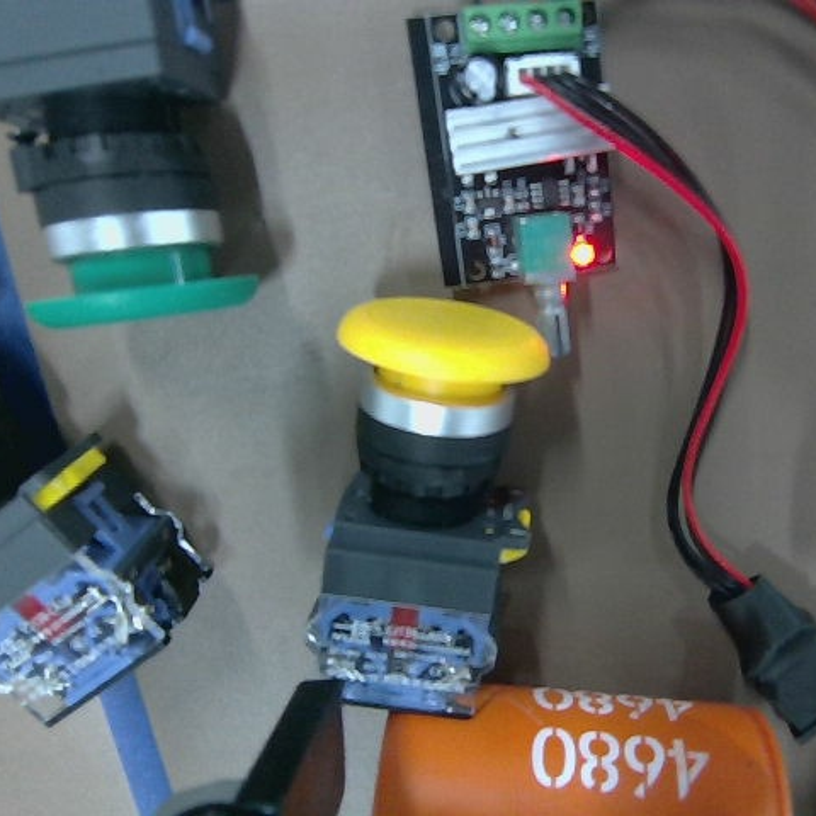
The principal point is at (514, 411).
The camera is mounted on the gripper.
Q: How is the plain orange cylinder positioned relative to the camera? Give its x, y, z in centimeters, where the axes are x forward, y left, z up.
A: 15.4, -0.5, -6.7
